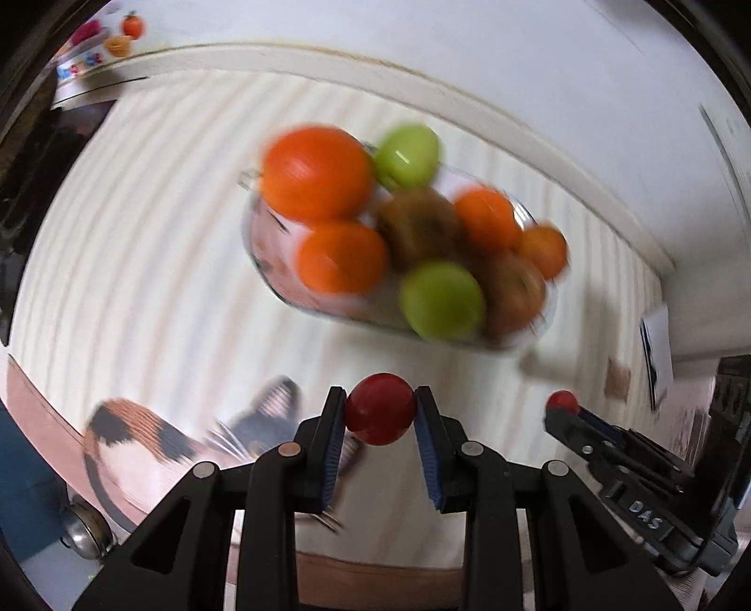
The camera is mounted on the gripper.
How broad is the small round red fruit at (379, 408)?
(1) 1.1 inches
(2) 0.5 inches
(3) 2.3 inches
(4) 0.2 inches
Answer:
(1) 1.1 inches
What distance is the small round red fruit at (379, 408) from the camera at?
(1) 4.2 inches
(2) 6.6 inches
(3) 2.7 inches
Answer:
(1) 4.2 inches
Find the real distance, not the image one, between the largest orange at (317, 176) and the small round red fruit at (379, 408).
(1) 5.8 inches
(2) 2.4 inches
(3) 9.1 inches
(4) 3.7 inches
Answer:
(1) 5.8 inches
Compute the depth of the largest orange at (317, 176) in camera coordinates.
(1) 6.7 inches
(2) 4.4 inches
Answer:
(1) 6.7 inches
